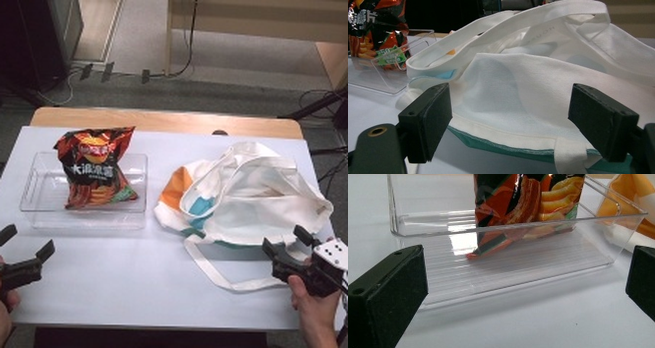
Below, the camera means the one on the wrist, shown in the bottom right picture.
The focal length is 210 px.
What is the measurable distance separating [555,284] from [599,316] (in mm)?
53

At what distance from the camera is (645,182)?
307mm

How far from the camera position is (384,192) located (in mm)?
325

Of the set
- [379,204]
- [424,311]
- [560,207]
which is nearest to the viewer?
[424,311]

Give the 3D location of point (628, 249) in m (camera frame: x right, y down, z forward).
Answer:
(0.185, -0.017, 0.308)

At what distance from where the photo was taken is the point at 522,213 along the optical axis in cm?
21.3

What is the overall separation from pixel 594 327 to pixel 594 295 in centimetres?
4.3

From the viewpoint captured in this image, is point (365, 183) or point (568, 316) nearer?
point (568, 316)

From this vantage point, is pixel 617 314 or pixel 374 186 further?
pixel 374 186

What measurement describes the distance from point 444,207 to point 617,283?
0.841 ft

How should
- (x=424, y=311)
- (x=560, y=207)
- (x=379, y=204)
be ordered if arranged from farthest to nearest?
(x=379, y=204)
(x=560, y=207)
(x=424, y=311)

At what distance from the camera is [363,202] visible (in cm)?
29.5

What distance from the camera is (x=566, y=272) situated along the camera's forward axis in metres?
0.25

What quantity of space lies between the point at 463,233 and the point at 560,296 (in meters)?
0.12

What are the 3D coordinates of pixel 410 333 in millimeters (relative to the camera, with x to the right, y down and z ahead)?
(-73, 58, 174)

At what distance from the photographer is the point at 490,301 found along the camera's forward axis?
20.8cm

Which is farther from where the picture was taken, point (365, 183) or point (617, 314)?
point (365, 183)

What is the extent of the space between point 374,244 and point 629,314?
286 mm

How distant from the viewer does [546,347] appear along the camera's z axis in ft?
0.60

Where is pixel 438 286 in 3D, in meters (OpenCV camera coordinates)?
(-0.060, 0.024, 0.203)

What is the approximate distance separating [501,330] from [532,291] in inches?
2.24

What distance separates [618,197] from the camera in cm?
26.2

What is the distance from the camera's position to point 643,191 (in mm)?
308
